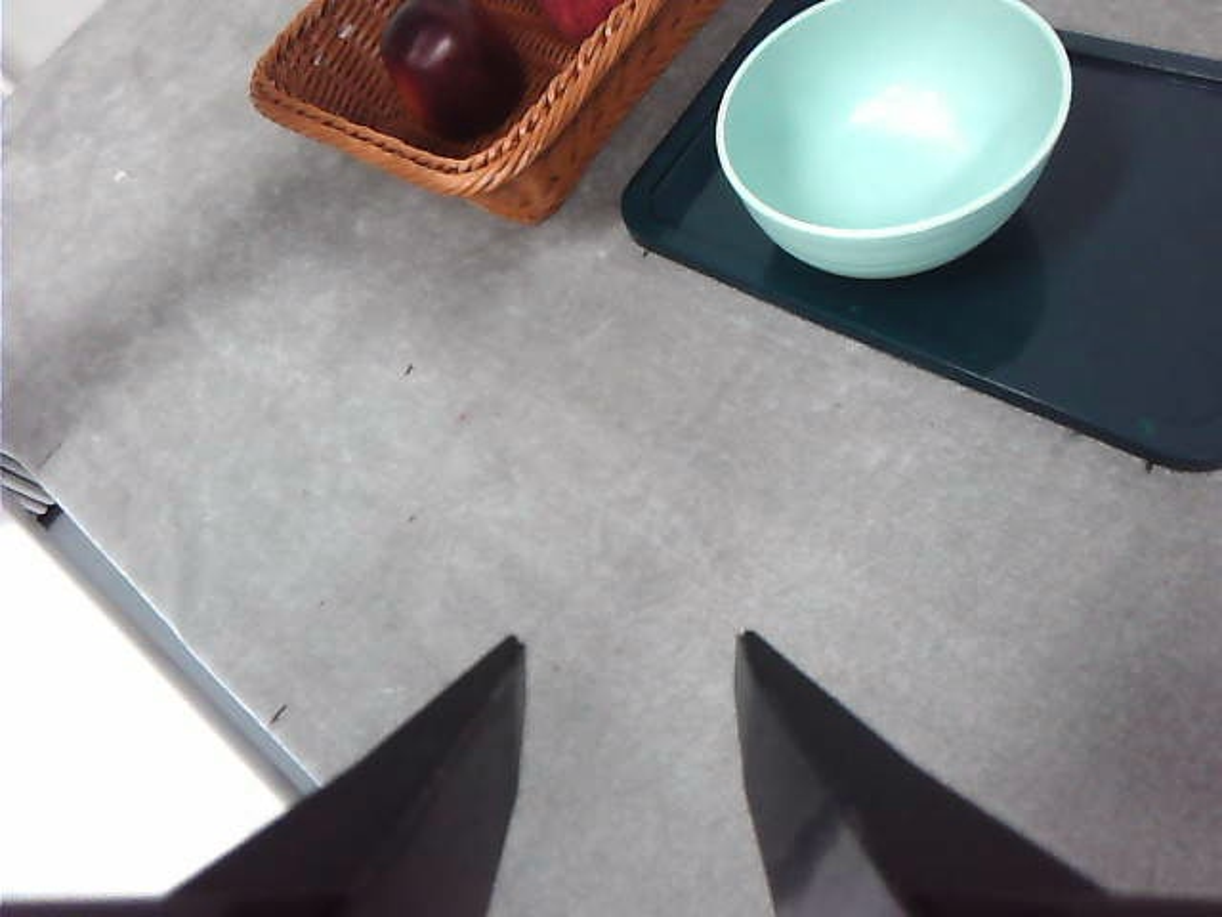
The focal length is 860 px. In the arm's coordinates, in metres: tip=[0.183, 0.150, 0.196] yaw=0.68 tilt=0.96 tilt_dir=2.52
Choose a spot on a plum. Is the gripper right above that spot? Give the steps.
Plum: at (449, 58)
Where the gripper would land: (823, 828)
Error right in the picture ≈ -0.125 m
Error up in the picture ≈ 0.324 m
Picture right, in the arm's axes = (cos(yaw), sin(yaw)) = (cos(0.68), sin(0.68)) = (0.778, 0.629)
Picture up, in the arm's axes = (-sin(yaw), cos(yaw)) = (-0.629, 0.778)
Move = error right × picture right + error up × picture up = -0.125 × (0.778, 0.629) + 0.324 × (-0.629, 0.778) = (-0.301, 0.173) m
New position = tip + move = (0.183, 0.150) + (-0.301, 0.173) = (-0.118, 0.323) m
Length of the move = √((-0.301)² + 0.173²) = 0.347 m
Lined up (within 0.02 m)? 0.347 ≥ 0.02, so no
